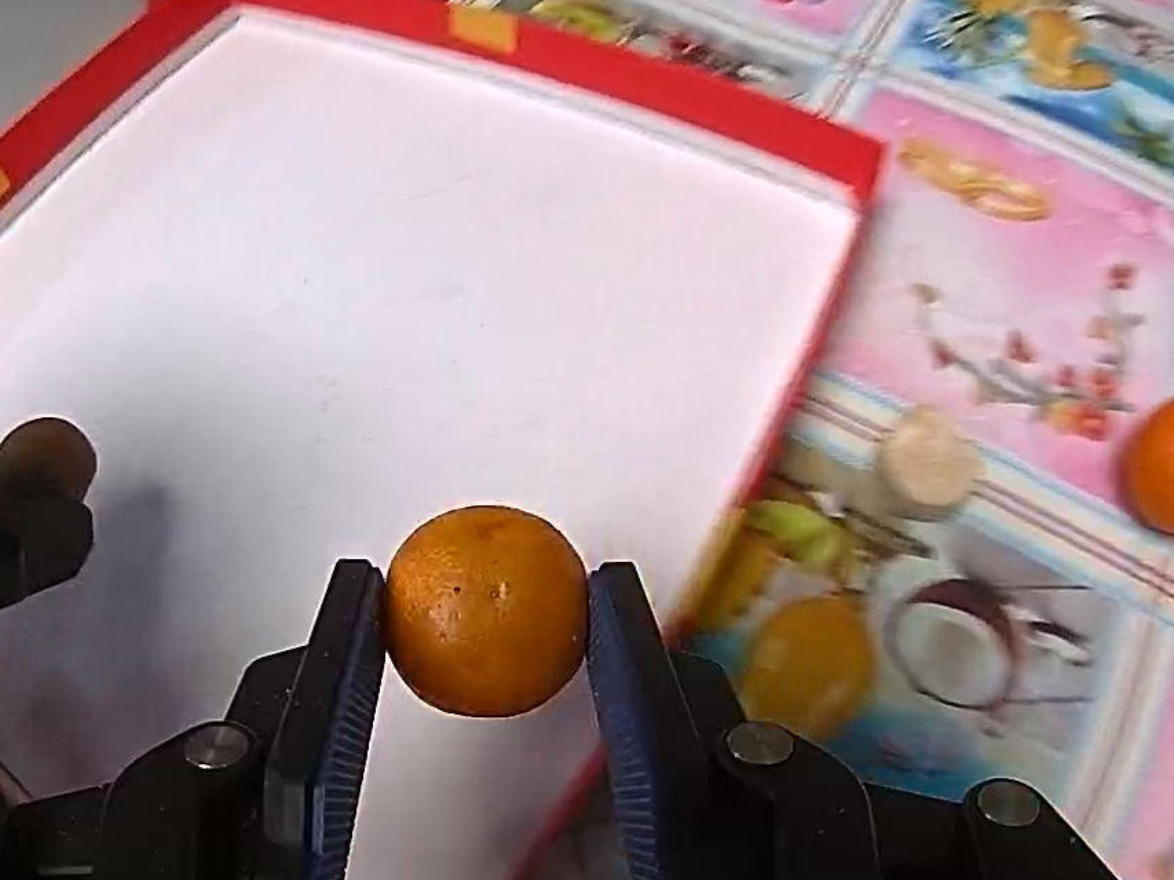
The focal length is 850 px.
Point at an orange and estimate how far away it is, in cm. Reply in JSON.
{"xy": [486, 628], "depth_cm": 11.3}
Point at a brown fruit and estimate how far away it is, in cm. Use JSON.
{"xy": [46, 453], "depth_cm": 16.4}
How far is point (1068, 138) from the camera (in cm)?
24.1
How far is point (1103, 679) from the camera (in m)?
0.143
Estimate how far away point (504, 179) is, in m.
0.249
